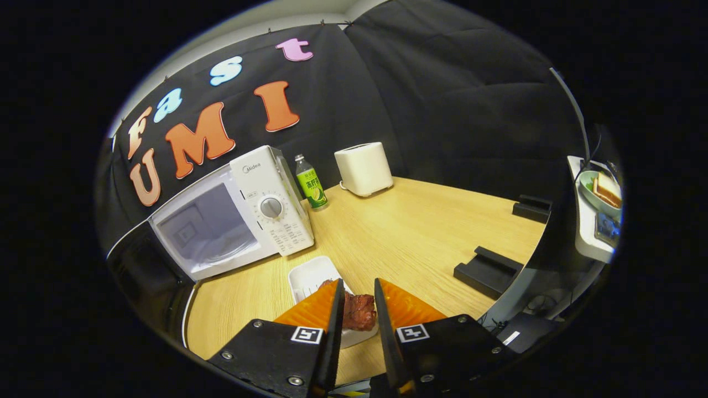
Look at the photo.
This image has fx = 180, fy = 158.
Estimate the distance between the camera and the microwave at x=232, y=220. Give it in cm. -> Depth: 51.0 centimeters.
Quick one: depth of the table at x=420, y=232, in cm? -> That's 29.8 centimeters.
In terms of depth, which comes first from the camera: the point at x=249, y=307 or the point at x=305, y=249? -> The point at x=249, y=307, it seems.
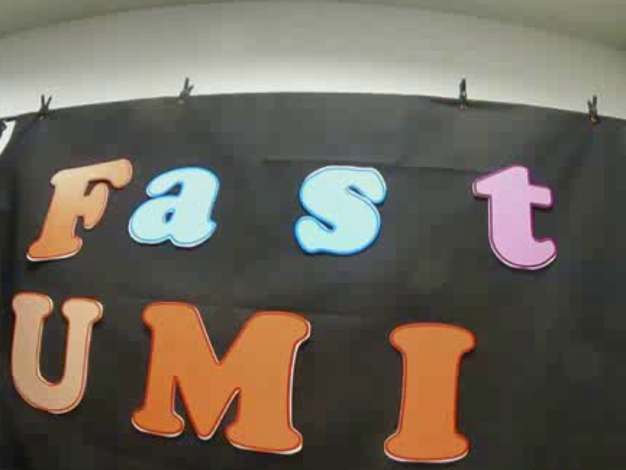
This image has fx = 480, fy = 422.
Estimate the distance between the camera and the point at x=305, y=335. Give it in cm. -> Depth: 87.3 centimeters.
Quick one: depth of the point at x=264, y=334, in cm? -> That's 88.1 centimeters.
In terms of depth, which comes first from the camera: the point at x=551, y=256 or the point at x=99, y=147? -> The point at x=551, y=256, it seems.
